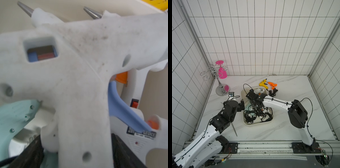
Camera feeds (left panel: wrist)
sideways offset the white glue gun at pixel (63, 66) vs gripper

9 mm to the left

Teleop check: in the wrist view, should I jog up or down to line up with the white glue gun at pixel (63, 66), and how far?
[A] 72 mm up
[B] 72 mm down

[A] 72 mm up

